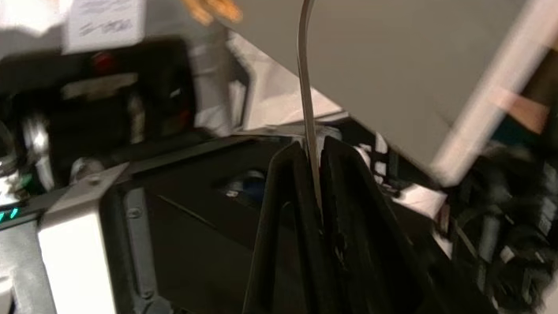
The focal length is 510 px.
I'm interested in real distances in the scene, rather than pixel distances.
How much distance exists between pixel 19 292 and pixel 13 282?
0.011 m

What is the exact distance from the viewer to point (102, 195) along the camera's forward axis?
448 millimetres

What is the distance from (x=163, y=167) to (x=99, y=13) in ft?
0.770

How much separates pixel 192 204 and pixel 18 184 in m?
0.180

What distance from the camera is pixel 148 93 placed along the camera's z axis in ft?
2.344

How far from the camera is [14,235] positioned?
0.409m

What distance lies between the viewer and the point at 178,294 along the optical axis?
47.6 centimetres

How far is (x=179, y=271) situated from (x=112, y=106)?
32.2 centimetres

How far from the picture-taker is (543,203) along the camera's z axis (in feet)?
1.838

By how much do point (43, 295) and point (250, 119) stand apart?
1.501 feet

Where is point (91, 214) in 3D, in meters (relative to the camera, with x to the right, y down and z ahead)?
(-0.162, 0.049, 0.438)

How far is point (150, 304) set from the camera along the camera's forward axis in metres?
0.514

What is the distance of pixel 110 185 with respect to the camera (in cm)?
46.4

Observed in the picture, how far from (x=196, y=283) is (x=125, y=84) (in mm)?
348

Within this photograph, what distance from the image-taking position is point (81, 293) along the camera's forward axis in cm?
45.1

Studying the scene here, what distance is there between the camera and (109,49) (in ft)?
2.131

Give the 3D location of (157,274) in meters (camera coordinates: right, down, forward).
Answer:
(-0.119, 0.114, 0.495)

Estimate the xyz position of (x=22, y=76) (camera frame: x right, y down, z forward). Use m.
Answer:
(-0.307, -0.095, 0.616)
